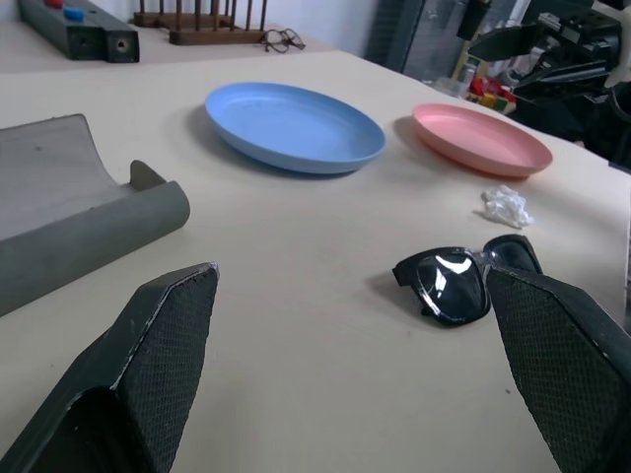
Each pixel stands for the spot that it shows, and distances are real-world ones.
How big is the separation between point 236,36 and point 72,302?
2.185 feet

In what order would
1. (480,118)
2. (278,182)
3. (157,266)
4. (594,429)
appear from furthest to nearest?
(480,118)
(278,182)
(157,266)
(594,429)

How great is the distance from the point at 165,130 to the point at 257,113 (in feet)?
0.360

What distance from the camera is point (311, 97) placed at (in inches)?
19.31

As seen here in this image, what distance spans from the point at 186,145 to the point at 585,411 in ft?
1.166

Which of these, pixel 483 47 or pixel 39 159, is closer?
pixel 39 159

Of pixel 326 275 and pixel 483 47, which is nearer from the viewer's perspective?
pixel 326 275

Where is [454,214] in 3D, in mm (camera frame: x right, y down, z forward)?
(130, -22, 366)

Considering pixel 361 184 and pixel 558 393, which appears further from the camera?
pixel 361 184

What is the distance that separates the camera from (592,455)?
0.063m

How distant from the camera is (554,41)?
12.87 inches

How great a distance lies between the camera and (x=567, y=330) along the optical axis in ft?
0.228

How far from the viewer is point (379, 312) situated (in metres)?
0.244

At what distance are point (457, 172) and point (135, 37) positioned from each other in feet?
1.442

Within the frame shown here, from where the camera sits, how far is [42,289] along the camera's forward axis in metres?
0.202

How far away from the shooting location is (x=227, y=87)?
0.451m

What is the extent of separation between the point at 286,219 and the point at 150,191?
0.101 meters

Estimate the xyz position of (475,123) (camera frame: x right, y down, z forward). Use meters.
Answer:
(0.239, -0.171, 0.579)

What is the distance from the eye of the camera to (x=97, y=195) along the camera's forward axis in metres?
0.278

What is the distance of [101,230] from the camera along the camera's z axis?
8.75 inches

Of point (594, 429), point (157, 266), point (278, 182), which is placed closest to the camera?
point (594, 429)

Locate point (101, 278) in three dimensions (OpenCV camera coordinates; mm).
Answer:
(-123, 23, 222)

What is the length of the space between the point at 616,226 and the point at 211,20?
0.735m
